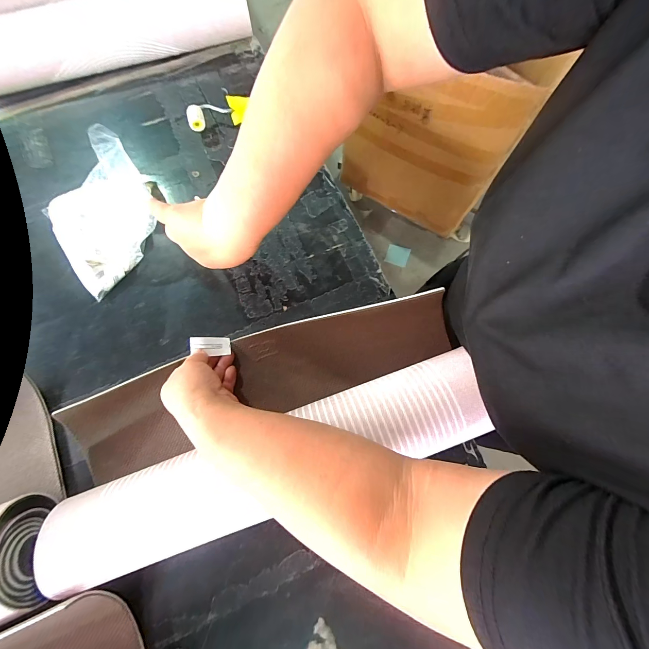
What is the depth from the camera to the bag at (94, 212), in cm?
43.0
